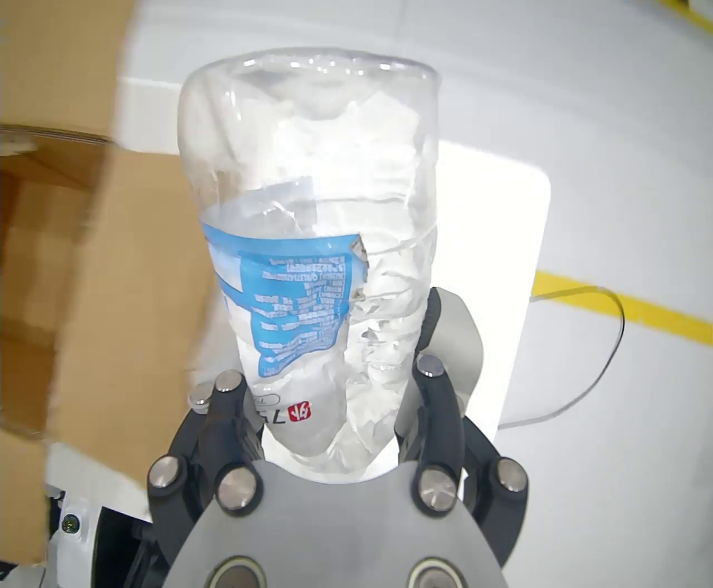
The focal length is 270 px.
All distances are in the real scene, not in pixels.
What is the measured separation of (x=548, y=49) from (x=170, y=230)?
5.355 ft

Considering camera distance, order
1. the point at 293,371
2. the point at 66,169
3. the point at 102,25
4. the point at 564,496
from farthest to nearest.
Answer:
the point at 564,496 > the point at 66,169 > the point at 102,25 > the point at 293,371

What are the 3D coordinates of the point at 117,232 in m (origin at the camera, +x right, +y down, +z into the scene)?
(-0.159, -0.042, 0.177)

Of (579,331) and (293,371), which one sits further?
(579,331)

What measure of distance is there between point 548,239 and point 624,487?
38.93 inches

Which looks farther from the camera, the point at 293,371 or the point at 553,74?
the point at 553,74

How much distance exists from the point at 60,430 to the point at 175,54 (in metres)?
1.37

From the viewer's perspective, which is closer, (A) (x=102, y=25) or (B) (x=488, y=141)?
(A) (x=102, y=25)

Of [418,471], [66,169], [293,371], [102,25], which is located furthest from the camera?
[66,169]

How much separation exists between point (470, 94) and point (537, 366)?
105.6 cm

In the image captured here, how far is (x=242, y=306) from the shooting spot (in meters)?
0.08

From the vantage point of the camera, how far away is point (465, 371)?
9.5cm

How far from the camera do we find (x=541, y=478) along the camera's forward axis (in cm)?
91.8

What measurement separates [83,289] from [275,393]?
0.19 meters

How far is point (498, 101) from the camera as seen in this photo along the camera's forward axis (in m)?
1.00

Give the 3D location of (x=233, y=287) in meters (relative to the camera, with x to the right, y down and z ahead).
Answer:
(-0.033, -0.002, 0.076)

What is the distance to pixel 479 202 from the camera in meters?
0.35

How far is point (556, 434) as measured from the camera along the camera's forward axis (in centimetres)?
93.2

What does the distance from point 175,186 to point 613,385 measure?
55.72 inches

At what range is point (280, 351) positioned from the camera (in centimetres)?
8.4

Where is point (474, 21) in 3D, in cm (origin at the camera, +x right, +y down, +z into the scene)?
(51.9, -113.7, 101.3)

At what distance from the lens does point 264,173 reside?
71mm

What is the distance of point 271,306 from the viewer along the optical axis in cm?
7.6
